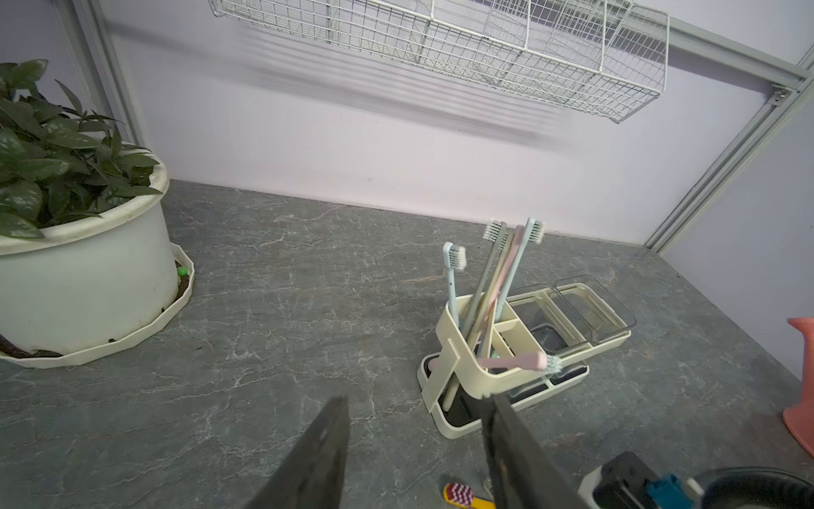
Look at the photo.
nearer jaws the cream toothbrush at 496,228 vs the round white pot at 89,283	the cream toothbrush
